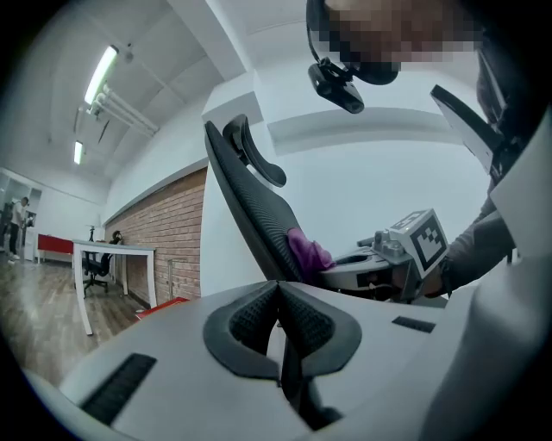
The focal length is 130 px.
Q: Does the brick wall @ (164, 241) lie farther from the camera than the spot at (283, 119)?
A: Yep
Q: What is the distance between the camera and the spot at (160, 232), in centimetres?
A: 109.6 centimetres from the camera.
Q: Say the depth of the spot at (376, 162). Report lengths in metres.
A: Roughly 0.635 metres.
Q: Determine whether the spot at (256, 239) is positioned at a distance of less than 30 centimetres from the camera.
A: Yep
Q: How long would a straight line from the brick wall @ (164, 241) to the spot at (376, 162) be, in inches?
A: 72.5 inches
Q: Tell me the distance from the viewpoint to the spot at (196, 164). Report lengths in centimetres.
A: I'd say 92.9 centimetres.
